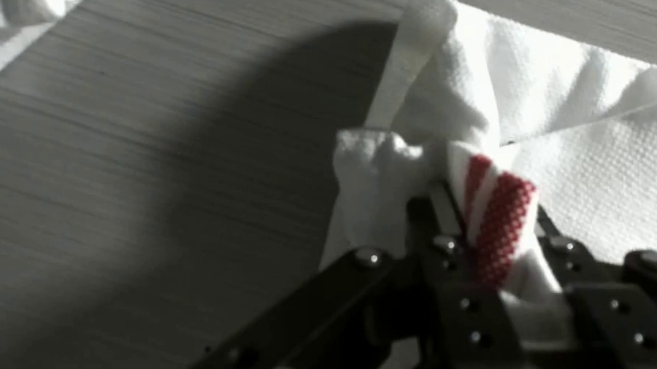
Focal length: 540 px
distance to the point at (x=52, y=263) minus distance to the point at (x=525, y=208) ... 9.4 centimetres
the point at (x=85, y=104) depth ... 20.7 centimetres
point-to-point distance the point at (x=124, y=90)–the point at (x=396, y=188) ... 11.0 centimetres
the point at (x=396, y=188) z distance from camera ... 16.5 centimetres
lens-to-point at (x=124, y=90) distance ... 20.4 centimetres
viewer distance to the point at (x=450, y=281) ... 10.8 centimetres
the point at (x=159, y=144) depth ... 20.6 centimetres
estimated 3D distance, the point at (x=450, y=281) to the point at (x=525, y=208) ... 3.1 centimetres
